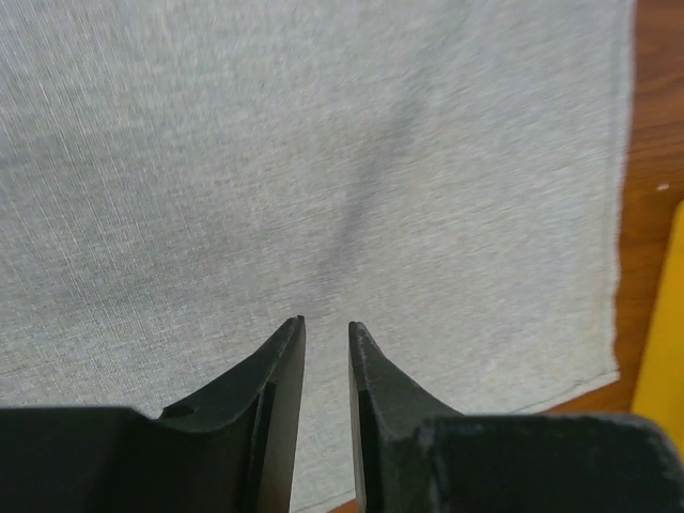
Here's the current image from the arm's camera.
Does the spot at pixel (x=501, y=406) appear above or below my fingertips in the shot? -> The spot at pixel (x=501, y=406) appears below the fingertips in the shot.
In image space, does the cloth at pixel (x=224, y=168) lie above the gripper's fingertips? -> Yes.
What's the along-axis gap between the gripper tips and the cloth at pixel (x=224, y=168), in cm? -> It's 7.5 cm.
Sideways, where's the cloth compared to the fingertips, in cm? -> Around 4.7 cm left.
